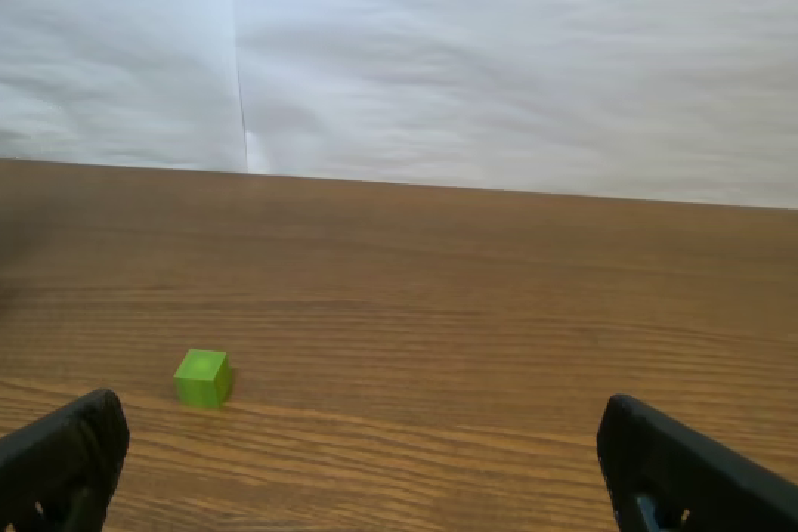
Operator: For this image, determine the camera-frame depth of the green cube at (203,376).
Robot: About 308 millimetres
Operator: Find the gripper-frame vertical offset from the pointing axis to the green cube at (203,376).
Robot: Down 131 millimetres
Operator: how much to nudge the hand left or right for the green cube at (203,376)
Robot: Left 103 millimetres
